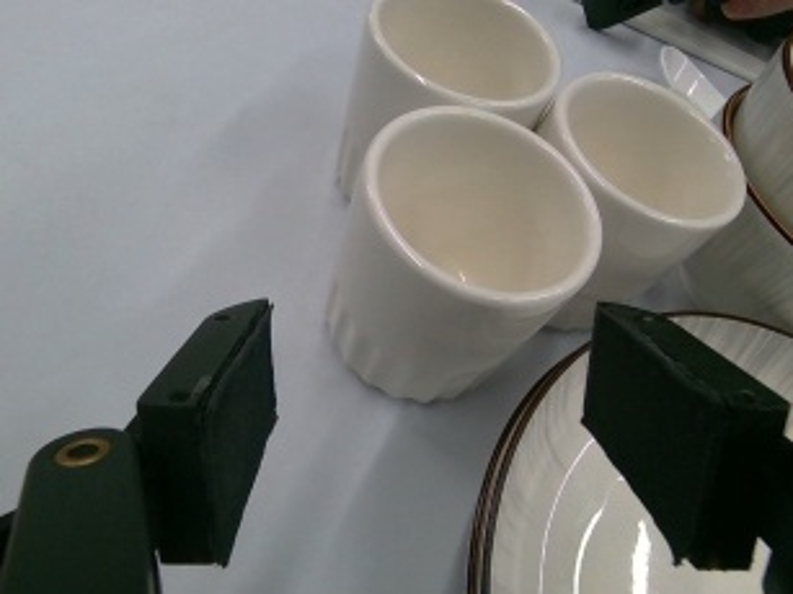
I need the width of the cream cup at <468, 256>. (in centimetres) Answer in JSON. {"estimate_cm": 5.7}
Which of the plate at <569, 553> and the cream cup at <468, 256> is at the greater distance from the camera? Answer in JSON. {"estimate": "cream cup"}
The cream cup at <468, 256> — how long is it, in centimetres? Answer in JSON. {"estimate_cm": 8.4}
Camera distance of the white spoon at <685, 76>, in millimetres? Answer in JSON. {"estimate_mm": 287}
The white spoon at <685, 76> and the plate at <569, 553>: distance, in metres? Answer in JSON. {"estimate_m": 0.253}
